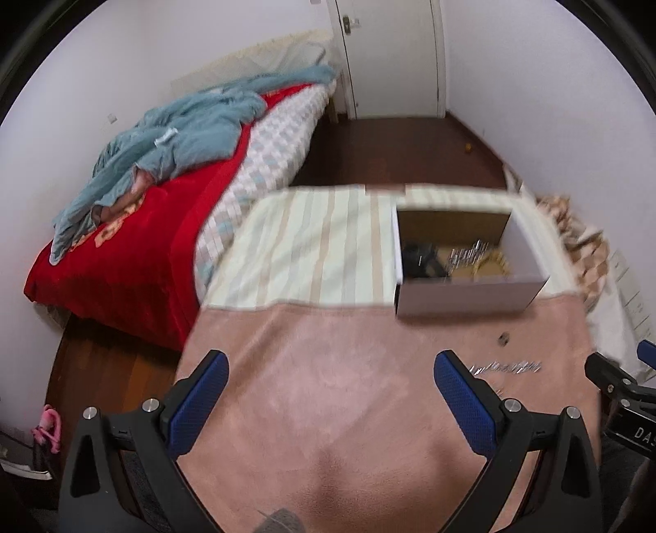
3D dist the open cardboard box at pixel <468, 293> to pixel <290, 268>: 23.6 centimeters.
the pink cloth at pixel <328, 390> depth: 24.7 centimeters.
camera range to the open cardboard box at pixel <468, 293>: 23.4 centimeters.
sensor-to-bed at pixel <135, 246> distance: 39.5 centimeters.
